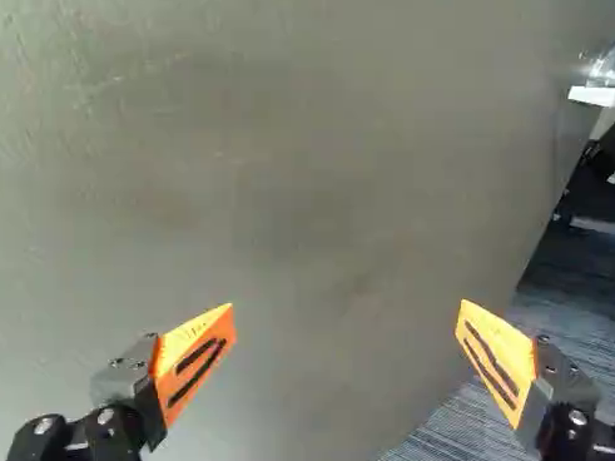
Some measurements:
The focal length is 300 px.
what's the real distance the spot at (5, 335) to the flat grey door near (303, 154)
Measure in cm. 21.9 cm
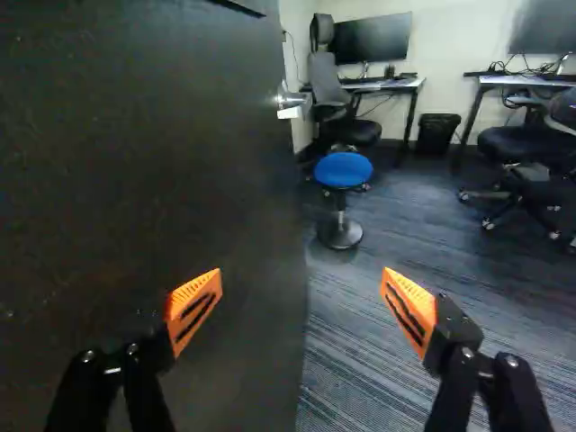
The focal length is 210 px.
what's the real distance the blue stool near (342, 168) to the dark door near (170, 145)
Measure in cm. 107.6 cm
